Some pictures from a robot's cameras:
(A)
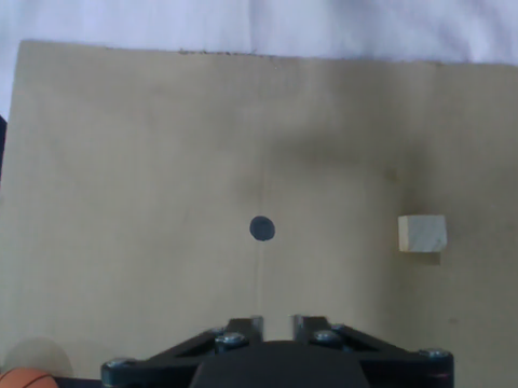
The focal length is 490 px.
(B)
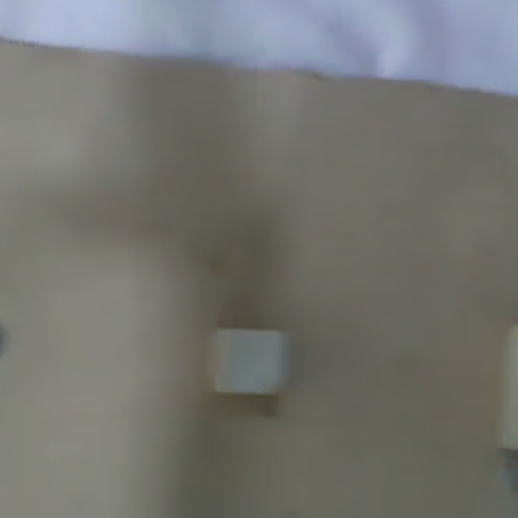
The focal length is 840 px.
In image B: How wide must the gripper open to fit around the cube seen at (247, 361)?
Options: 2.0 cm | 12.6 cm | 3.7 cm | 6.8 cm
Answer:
3.7 cm
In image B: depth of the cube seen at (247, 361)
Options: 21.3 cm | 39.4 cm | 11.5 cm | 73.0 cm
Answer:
39.4 cm
